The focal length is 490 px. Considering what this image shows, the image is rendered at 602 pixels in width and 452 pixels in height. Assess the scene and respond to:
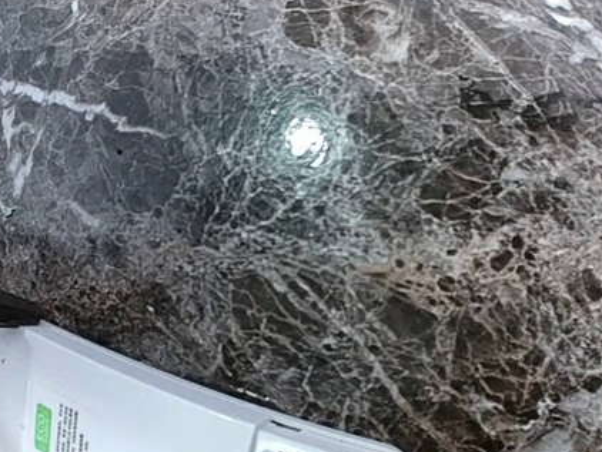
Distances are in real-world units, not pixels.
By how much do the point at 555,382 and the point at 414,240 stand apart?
1.89 inches

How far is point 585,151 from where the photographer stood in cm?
10.3

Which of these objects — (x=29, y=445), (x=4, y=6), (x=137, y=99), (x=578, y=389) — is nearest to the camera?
(x=578, y=389)

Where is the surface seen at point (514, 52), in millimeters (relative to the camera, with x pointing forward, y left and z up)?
(113, -55, 46)

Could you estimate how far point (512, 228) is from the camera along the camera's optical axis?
0.350ft

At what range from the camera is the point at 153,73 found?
151 mm

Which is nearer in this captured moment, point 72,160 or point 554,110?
point 554,110

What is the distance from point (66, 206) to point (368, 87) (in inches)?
4.19

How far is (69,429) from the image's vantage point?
11.7 cm

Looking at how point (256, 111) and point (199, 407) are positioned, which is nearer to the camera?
point (199, 407)

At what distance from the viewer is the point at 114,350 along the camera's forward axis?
5.43 inches

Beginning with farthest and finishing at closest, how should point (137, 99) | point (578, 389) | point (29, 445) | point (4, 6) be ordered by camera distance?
1. point (4, 6)
2. point (137, 99)
3. point (29, 445)
4. point (578, 389)

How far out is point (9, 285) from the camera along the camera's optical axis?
15.9 cm

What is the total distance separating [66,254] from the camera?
0.151m

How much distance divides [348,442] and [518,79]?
9.7 cm

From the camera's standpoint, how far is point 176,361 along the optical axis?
0.426ft

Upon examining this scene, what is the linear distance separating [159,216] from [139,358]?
4.2 centimetres

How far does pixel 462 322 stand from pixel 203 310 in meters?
0.068

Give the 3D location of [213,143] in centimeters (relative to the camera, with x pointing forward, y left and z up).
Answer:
(13.8, 2.5, 2.4)

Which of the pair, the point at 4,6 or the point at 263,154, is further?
the point at 4,6

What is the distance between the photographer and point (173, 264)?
0.444 feet

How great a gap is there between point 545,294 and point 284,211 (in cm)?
6.8

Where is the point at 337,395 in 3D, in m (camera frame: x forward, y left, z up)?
(0.114, -0.009, -0.041)
